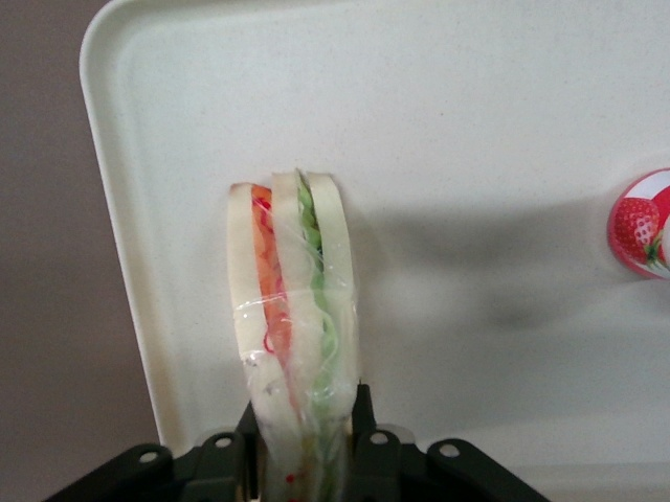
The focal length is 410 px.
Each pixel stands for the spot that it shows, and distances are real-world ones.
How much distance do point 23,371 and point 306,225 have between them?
7.75 inches

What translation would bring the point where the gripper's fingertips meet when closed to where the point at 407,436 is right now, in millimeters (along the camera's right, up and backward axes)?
(50, -44, -55)

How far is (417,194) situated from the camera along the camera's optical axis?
0.19m

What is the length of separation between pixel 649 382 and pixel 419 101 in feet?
0.60

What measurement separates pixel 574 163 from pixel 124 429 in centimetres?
27.4

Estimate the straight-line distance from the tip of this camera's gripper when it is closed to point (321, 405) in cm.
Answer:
4.0

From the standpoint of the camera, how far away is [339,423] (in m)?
0.12

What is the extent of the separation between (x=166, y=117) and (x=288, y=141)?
0.189 feet

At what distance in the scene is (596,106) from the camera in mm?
176

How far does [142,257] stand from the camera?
0.20 meters

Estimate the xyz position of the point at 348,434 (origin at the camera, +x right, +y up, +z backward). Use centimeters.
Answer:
(0.3, -5.5, -12.6)

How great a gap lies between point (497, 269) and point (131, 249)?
0.18 meters

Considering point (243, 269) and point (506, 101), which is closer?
point (243, 269)

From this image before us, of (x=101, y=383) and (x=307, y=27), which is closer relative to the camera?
(x=307, y=27)

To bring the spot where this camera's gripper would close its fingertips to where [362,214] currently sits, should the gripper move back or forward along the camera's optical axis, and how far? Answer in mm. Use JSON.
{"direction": "forward", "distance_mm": 30}

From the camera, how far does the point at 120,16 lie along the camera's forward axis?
175 mm

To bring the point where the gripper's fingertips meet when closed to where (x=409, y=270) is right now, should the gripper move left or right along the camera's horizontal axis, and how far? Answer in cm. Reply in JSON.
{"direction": "right", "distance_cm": 4.7}

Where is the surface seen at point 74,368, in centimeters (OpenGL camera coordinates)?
(-14.7, -6.2, -22.5)

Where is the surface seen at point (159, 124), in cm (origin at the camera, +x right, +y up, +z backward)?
(-8.3, 6.2, -18.9)

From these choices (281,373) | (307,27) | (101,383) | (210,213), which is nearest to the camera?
(281,373)

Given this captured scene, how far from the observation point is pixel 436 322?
20.4 centimetres

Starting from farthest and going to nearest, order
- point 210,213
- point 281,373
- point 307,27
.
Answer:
point 210,213
point 307,27
point 281,373

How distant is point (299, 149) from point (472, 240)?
0.09 meters

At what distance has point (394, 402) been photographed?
0.708 ft

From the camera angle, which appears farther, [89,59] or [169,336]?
[169,336]

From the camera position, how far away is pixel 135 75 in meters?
0.18

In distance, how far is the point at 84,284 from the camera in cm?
21.3
